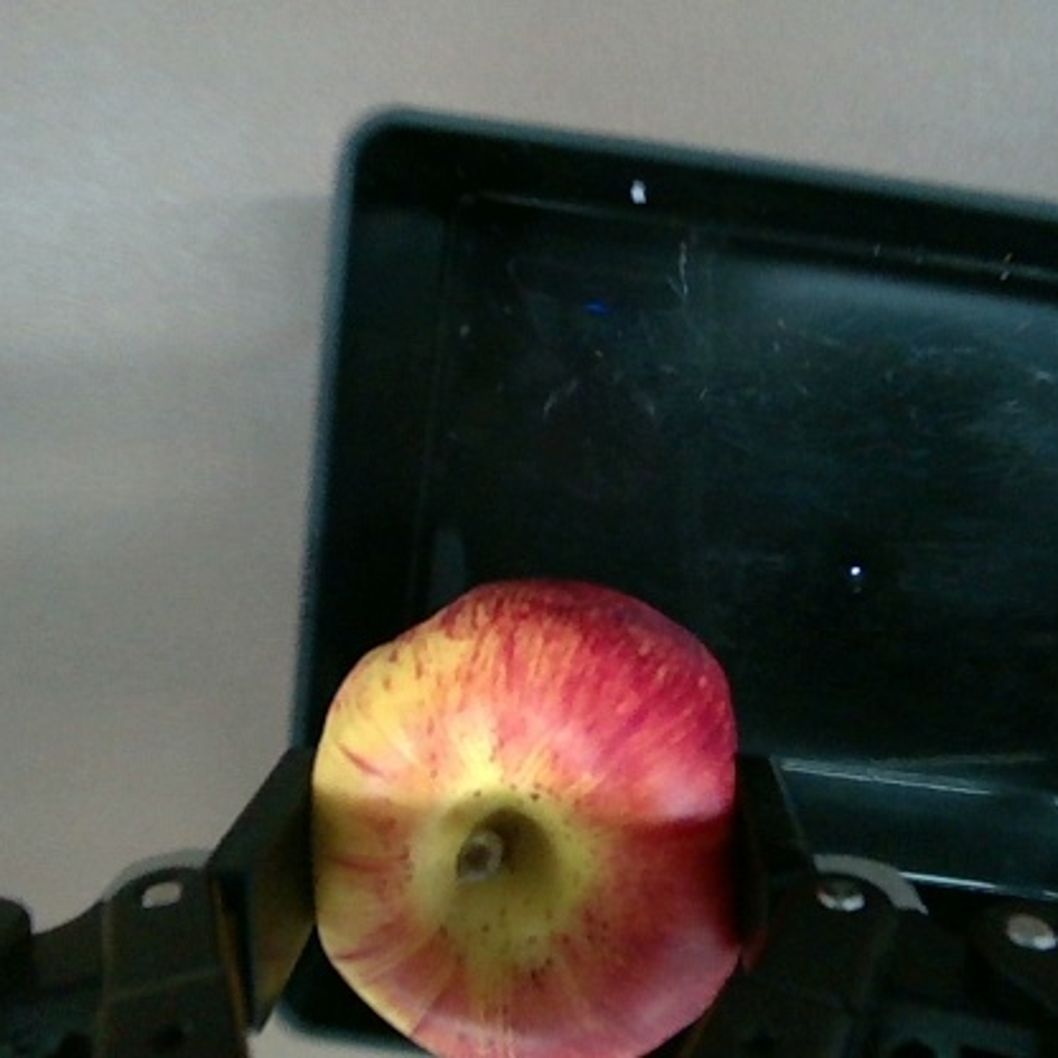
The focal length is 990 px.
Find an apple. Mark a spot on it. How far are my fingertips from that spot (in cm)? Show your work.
Where the fingertips would meet: at (528, 831), depth ≈ 16.4 cm
Apple: at (522, 766), depth ≈ 13.4 cm
Forward = object depth - fingertip depth = 13.4 - 16.4 = -3.0 cm
Right of the fingertips ≈ 0.1 cm
Down from the fingertips ≈ -2.0 cm
Straight-line distance = √(forward² + right² + down²) = √((-3.0)² + 0.1² + (-2.0)²) = 3.6 cm
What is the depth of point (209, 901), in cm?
11.3
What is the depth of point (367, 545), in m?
0.278
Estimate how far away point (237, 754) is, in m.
0.357
